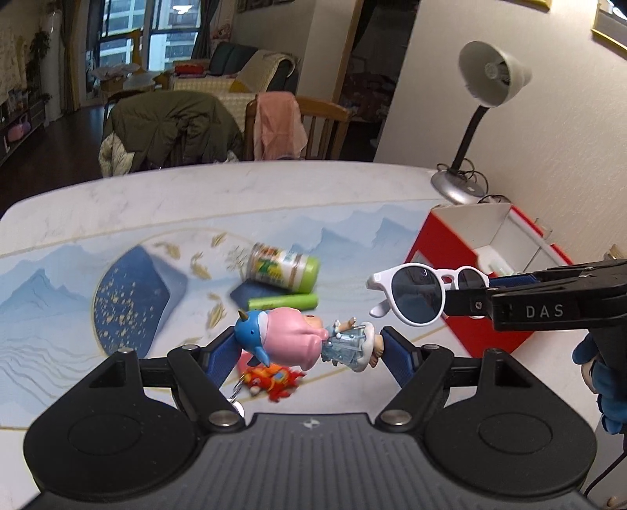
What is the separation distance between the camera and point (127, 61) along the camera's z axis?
9.652ft

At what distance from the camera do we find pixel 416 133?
3.462ft

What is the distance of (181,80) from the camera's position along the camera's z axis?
6.415 feet

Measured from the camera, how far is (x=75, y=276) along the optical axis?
29.9 cm

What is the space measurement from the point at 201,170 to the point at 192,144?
2.125 feet

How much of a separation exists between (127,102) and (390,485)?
125.8 centimetres

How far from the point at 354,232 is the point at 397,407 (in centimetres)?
42.4

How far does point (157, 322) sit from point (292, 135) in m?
1.022

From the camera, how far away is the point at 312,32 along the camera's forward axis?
156.4 centimetres

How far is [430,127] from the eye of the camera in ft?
3.234

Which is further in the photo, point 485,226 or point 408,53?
point 408,53

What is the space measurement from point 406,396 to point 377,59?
5138 millimetres

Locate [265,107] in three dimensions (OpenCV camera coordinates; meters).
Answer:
(-0.169, -0.581, 0.993)

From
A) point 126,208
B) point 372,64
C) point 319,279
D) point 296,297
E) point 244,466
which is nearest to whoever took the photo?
point 244,466

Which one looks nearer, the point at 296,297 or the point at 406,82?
the point at 296,297

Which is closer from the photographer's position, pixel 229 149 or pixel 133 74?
pixel 229 149

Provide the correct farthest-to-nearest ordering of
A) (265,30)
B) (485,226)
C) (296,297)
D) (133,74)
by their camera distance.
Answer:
(133,74) → (265,30) → (485,226) → (296,297)

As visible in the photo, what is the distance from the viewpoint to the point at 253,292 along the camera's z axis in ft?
1.137

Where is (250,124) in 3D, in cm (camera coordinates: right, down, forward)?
(-22.9, -52.3, 102.0)

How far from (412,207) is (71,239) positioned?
2.088 feet

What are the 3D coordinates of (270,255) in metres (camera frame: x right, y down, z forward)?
(-0.046, -0.007, 0.336)

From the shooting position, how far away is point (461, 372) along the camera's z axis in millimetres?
84

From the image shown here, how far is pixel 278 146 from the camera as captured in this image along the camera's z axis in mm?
1122
